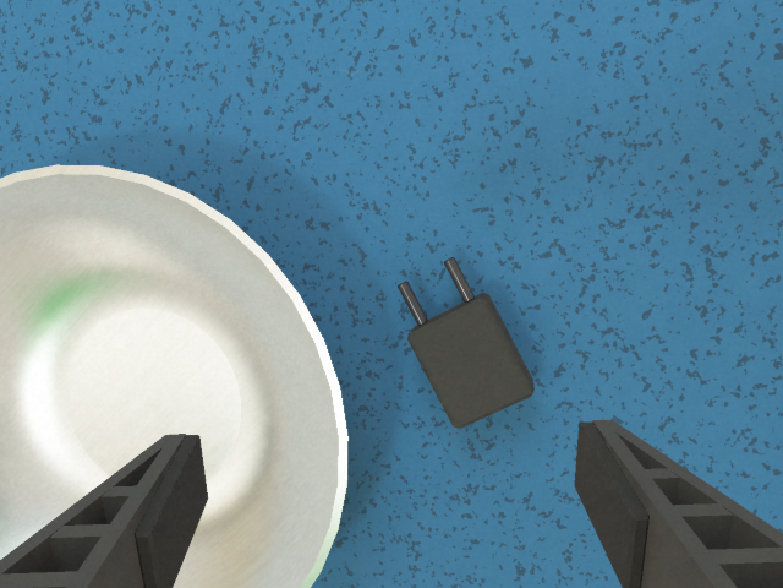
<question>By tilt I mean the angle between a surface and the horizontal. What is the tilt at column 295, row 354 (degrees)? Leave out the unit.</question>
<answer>43</answer>
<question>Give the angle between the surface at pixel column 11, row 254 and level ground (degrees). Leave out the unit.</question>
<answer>45</answer>
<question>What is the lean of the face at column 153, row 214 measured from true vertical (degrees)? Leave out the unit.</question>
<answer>41</answer>
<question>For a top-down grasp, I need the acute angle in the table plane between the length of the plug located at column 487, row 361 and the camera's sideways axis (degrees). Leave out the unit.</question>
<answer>62</answer>
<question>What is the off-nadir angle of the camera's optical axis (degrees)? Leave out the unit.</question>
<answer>13</answer>
